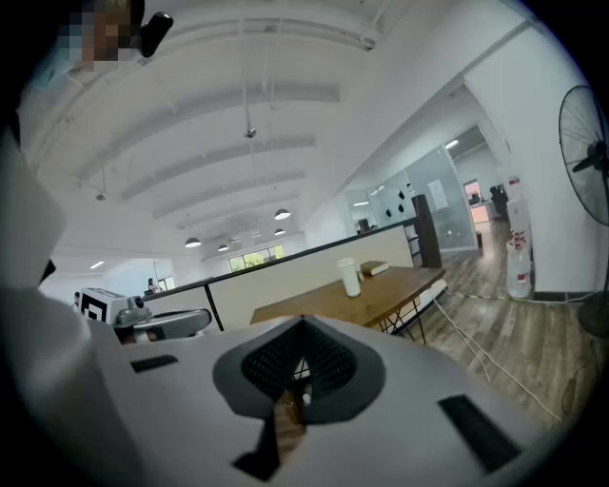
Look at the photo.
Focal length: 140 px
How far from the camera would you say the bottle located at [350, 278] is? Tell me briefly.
Estimated at 0.66 m.

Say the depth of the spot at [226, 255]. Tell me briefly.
It's about 5.79 m away.

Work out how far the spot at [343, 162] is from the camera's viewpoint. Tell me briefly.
The spot at [343, 162] sits about 2.63 m away.

